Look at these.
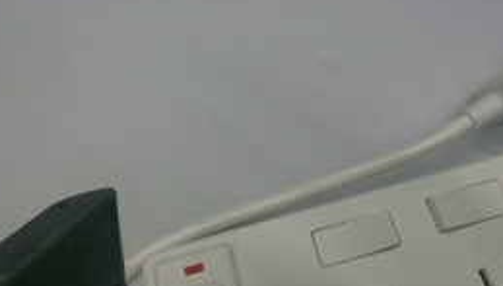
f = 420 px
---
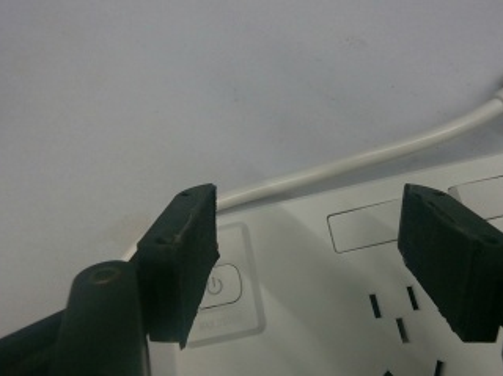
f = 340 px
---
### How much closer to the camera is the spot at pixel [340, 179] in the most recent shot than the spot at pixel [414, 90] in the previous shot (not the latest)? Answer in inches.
2.1 inches.

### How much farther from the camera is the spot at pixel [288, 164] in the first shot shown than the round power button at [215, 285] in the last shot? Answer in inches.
2.8 inches.

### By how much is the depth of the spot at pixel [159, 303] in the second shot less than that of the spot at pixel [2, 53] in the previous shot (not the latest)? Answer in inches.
7.0 inches.

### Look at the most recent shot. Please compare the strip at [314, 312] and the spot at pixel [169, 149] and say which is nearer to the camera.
The strip at [314, 312].

